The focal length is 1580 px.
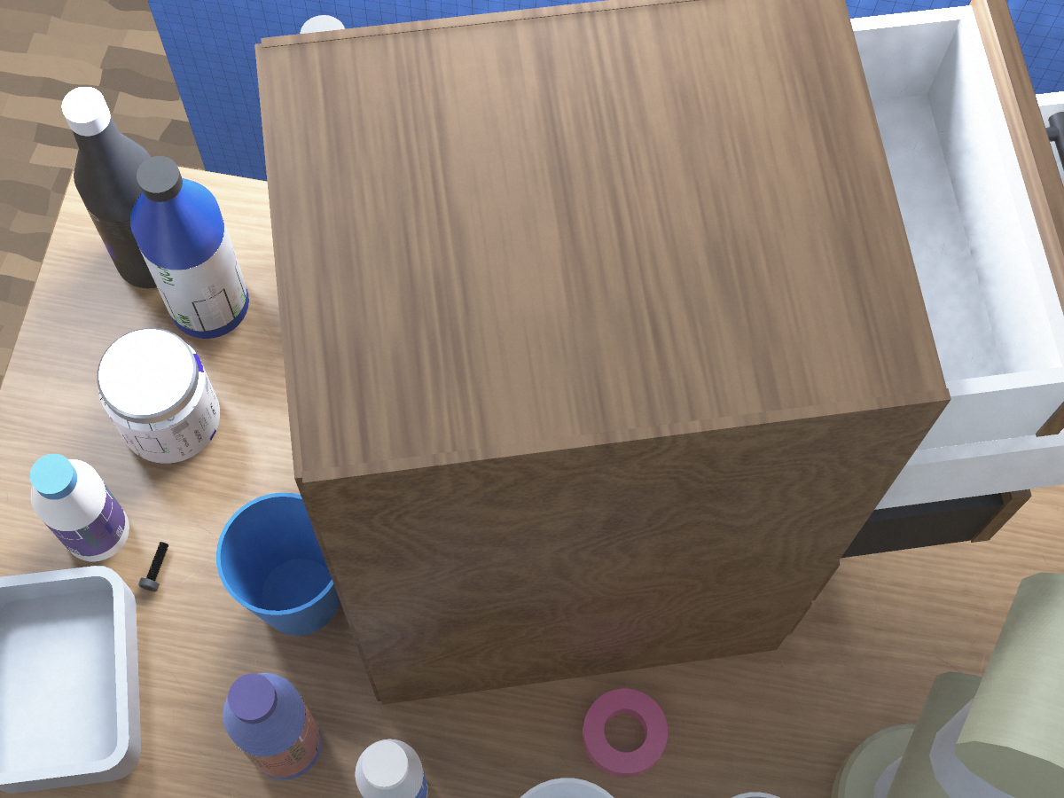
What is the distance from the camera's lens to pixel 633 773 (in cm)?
115.4

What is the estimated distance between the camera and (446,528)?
0.807 m

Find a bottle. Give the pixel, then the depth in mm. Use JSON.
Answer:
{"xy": [107, 179], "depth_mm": 1165}

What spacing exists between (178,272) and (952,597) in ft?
2.108

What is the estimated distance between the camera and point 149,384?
1175mm

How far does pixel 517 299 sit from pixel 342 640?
525 mm

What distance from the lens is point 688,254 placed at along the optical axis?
763 millimetres

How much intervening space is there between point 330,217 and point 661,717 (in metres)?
0.549

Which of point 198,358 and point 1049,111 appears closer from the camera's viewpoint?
point 1049,111

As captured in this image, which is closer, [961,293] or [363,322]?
[363,322]

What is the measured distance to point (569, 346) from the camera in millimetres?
743

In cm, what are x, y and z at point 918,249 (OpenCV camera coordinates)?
(21.4, -8.3, 87.5)

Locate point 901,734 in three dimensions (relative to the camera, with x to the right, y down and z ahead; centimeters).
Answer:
(26.9, 24.4, 114.8)

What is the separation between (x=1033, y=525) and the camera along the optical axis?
1247mm

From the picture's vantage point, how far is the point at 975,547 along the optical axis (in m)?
1.239

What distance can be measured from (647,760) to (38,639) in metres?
0.468

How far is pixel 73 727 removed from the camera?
1.172 metres
